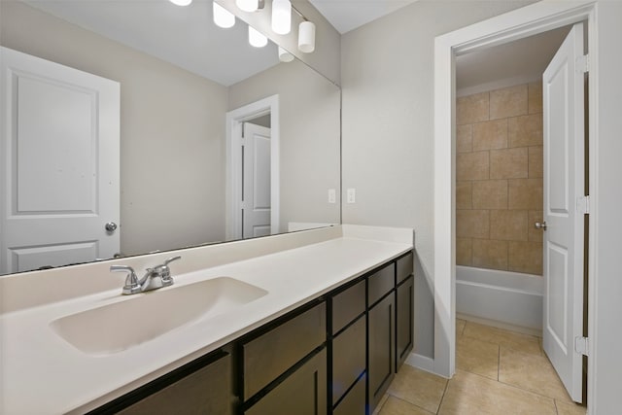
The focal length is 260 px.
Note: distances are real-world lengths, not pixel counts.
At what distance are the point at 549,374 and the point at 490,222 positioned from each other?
169 centimetres

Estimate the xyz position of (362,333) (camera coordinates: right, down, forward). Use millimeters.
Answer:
(220, 544, 1133)

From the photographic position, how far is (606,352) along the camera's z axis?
1.23m

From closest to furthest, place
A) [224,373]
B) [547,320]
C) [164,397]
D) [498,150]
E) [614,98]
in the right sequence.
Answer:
1. [164,397]
2. [224,373]
3. [614,98]
4. [547,320]
5. [498,150]

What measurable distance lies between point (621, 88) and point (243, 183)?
1.79 m

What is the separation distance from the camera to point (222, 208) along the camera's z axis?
3.95 feet

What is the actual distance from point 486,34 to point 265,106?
130 cm

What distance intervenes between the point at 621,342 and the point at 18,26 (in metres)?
2.49

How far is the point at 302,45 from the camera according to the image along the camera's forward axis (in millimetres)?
1622

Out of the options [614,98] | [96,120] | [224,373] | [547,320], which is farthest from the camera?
[547,320]

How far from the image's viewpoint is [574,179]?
141cm

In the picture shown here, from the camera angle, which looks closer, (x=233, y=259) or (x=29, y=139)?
(x=29, y=139)

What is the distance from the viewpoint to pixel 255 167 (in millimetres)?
1397

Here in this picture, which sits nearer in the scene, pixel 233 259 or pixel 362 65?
pixel 233 259

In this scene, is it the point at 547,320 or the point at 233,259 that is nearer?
the point at 233,259

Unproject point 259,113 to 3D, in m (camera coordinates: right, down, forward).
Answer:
(-0.27, -0.50, 1.40)

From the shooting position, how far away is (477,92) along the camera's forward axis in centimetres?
302

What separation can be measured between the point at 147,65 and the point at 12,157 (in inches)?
19.6

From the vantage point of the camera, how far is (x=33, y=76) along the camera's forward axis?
0.69 metres

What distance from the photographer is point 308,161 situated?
180 centimetres

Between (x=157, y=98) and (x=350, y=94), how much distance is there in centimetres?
144

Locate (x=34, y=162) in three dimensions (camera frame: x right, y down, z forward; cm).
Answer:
(-73, -12, 69)

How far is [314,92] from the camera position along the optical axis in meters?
1.85
